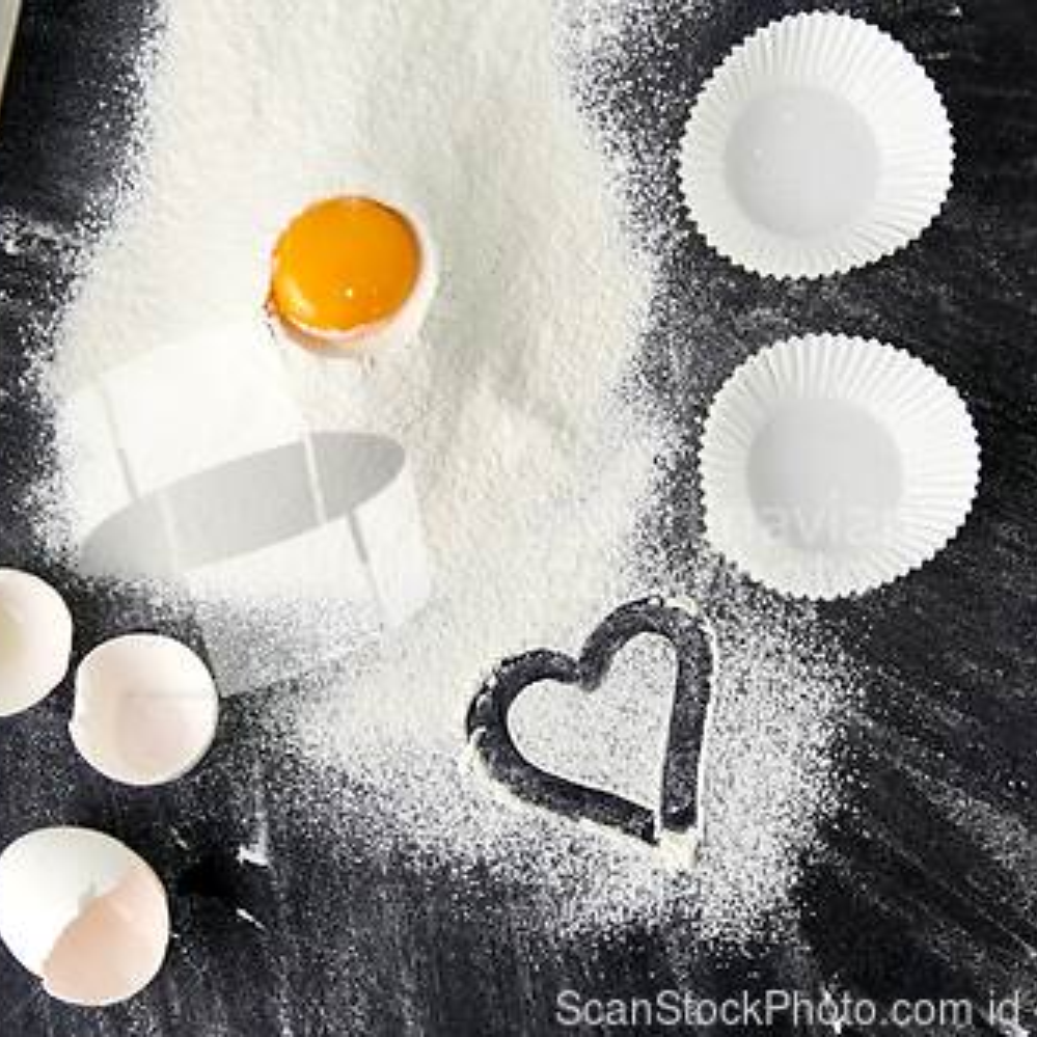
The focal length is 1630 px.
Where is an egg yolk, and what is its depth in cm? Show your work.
Location: (344, 266)
Edge pixels: (275, 306), (409, 228)
Apparent span = √((409 - 275)² + (306 - 228)²) = 155 px
Real span ≈ 4.3 cm
Depth = focal length · real span / apparent span = 1630 · 4.3 / 155 = 45.2 cm
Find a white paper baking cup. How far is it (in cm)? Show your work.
Location: (836, 465)
Edge pixels: (705, 493), (976, 434)
Apparent span = √((976 - 705)² + (493 - 434)²) = 277 px
Real span ≈ 7.7 cm
Depth = focal length · real span / apparent span = 1630 · 7.7 / 277 = 45.3 cm
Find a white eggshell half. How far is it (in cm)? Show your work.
Location: (79, 913)
Edge pixels: (10, 845), (151, 979)
Apparent span = √((151 - 10)² + (979 - 845)²) = 195 px
Real span ≈ 5.2 cm
Depth = focal length · real span / apparent span = 1630 · 5.2 / 195 = 43.5 cm
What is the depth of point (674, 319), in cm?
46.7
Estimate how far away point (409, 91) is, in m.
0.456
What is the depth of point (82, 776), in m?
0.467
